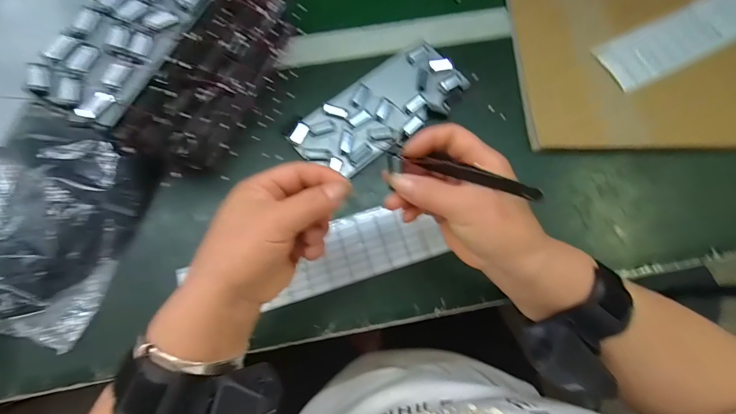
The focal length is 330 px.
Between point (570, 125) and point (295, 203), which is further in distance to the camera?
point (570, 125)

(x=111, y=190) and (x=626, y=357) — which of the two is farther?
(x=111, y=190)

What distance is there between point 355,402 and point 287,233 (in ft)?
0.707

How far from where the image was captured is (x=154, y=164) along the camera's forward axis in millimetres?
322

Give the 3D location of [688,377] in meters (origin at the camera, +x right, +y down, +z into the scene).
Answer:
(0.218, 0.116, 0.223)

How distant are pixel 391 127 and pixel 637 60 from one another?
0.293 metres

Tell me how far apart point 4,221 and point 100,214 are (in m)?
0.093

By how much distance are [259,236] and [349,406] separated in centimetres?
22.0

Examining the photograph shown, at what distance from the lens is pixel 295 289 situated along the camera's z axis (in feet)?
0.994

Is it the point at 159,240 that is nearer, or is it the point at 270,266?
the point at 270,266

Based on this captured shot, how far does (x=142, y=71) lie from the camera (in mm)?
249

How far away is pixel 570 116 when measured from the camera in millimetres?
363

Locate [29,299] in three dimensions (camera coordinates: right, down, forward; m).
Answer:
(-0.300, 0.082, 0.290)

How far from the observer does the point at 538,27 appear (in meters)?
0.382

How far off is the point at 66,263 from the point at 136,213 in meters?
0.070

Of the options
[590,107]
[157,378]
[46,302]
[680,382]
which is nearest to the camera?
[157,378]

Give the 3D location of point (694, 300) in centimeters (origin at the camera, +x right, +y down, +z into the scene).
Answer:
(116.3, 33.4, 116.8)

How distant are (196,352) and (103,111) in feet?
0.607

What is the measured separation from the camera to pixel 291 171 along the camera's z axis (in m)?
0.230

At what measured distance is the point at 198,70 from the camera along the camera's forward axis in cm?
28.7

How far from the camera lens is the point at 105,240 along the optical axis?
304mm

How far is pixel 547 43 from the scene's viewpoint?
1.227 feet

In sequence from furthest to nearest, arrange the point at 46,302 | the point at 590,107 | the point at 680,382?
the point at 590,107 > the point at 46,302 > the point at 680,382
